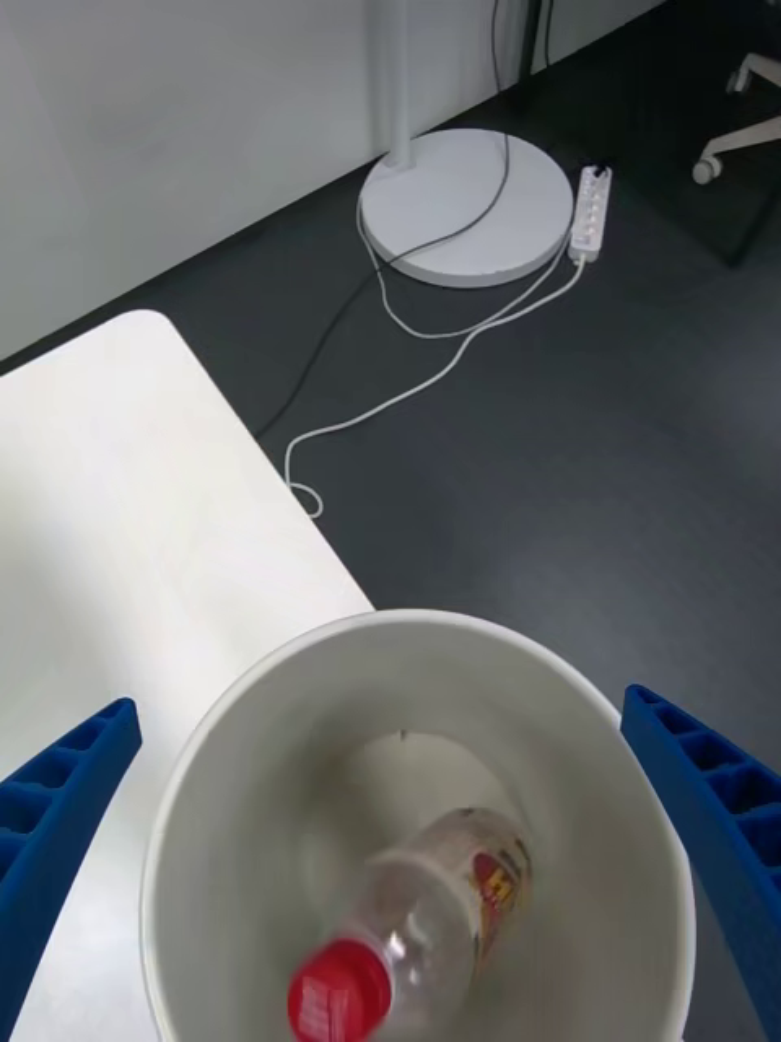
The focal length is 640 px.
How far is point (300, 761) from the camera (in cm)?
37.1
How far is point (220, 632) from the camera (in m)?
0.526
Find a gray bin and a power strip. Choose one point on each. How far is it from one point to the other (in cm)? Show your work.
Gray bin: at (210, 816), depth ≈ 29.0 cm
Power strip: at (589, 210), depth ≈ 167.8 cm
Gap in the image plane ≈ 115.0 cm
Depth gap = 167.8 - 29.0 = 138.8 cm
Straight-line distance = sqrt(gap in the image plane^2 + depth gap^2) = sqrt(115.0^2 + 138.8^2) = 180.3 cm
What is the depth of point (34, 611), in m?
0.541
